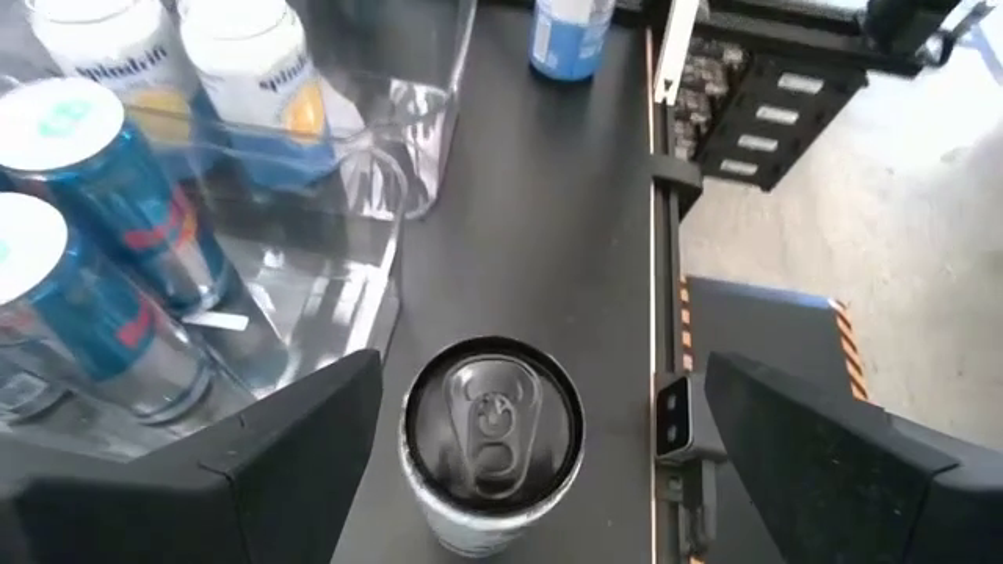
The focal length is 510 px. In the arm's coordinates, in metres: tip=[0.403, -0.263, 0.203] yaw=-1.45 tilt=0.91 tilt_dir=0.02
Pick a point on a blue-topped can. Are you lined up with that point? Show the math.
Blue-topped can: at (575, 52)
Spot straight below the gripper: (478, 514)
Offset right in the image ≈ 0.073 m
Offset up in the image ≈ 0.367 m
Image right, in the arm's axes = (cos(yaw), sin(yaw)) = (cos(-1.45), sin(-1.45)) = (0.121, -0.993)
Image up, in the arm's axes = (-sin(yaw), cos(yaw)) = (0.993, 0.121)
Move = offset right * image right + offset up * image up = 0.073 * (0.121, -0.993) + 0.367 * (0.993, 0.121) = (0.373, -0.028) m
Target = tip + move = (0.403, -0.263) + (0.373, -0.028) = (0.776, -0.291) m
Length of the move = sqrt(0.373^2 + (-0.028)^2) = 0.374 m
Lined up (within 0.02 m)? 0.374 >= 0.02, so no
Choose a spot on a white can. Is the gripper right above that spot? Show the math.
White can: at (242, 33)
Spot straight below the gripper: (478, 514)
Offset right in the image ≈ -0.143 m
Offset up in the image ≈ 0.217 m
Image right, in the arm's axes = (cos(yaw), sin(yaw)) = (cos(-1.45), sin(-1.45)) = (0.121, -0.993)
Image up, in the arm's axes = (-sin(yaw), cos(yaw)) = (0.993, 0.121)
Move = offset right * image right + offset up * image up = -0.143 * (0.121, -0.993) + 0.217 * (0.993, 0.121) = (0.198, 0.168) m
Target = tip + move = (0.403, -0.263) + (0.198, 0.168) = (0.601, -0.095) m
Length of the move = sqrt(0.198^2 + 0.168^2) = 0.260 m
Lined up (within 0.02 m)? 0.260 >= 0.02, so no
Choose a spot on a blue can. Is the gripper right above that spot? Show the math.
Blue can: at (88, 334)
Spot straight below the gripper: (478, 514)
Offset right in the image ≈ -0.169 m
Offset up in the image ≈ 0.051 m
Image right, in the arm's axes = (cos(yaw), sin(yaw)) = (cos(-1.45), sin(-1.45)) = (0.121, -0.993)
Image up, in the arm's axes = (-sin(yaw), cos(yaw)) = (0.993, 0.121)
Move = offset right * image right + offset up * image up = -0.169 * (0.121, -0.993) + 0.051 * (0.993, 0.121) = (0.030, 0.174) m
Target = tip + move = (0.403, -0.263) + (0.030, 0.174) = (0.433, -0.089) m
Length of the move = sqrt(0.030^2 + 0.174^2) = 0.177 m
Lined up (within 0.02 m)? 0.177 >= 0.02, so no
